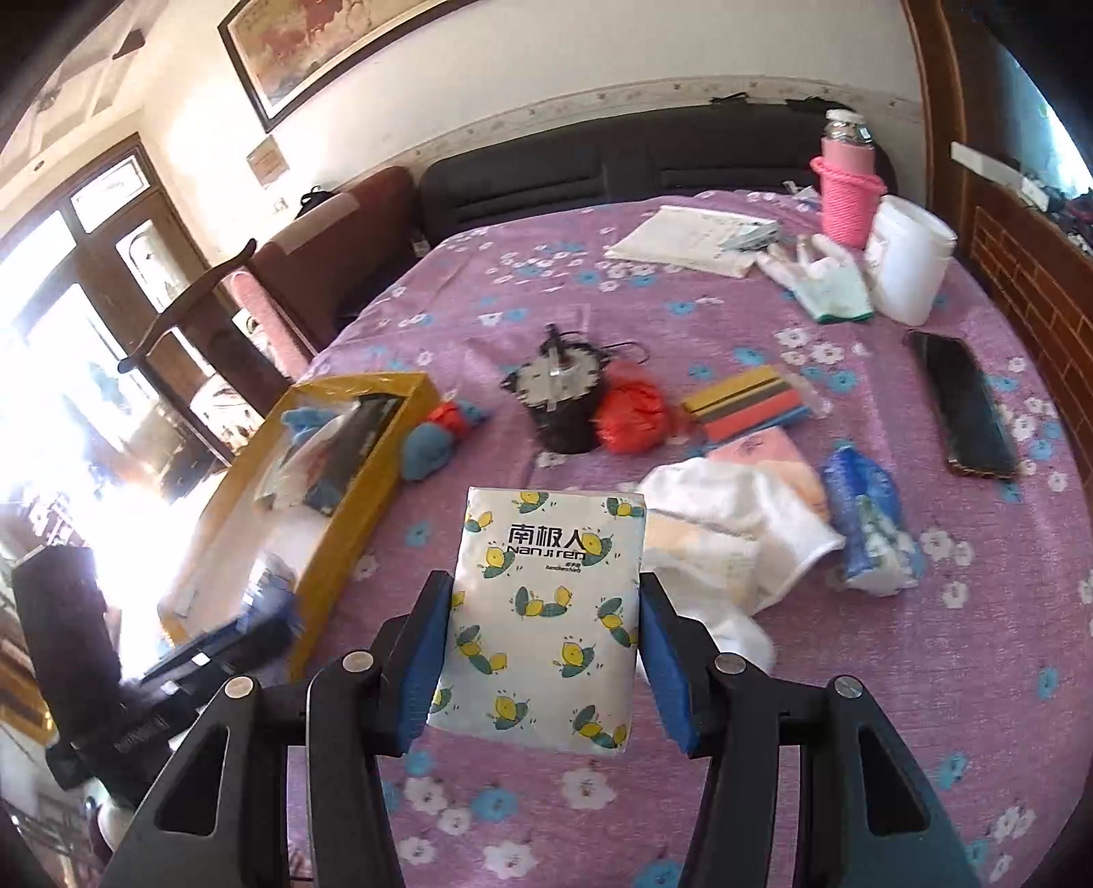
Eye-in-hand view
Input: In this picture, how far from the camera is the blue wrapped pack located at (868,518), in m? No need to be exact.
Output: 0.16 metres
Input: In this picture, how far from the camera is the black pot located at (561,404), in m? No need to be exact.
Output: 0.26 metres
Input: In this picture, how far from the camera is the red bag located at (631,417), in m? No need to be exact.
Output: 0.27 metres
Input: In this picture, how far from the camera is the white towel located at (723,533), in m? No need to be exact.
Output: 0.19 metres
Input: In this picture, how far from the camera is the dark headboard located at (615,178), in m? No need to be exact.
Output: 1.18 metres
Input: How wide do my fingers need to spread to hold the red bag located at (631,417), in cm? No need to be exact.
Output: 5 centimetres
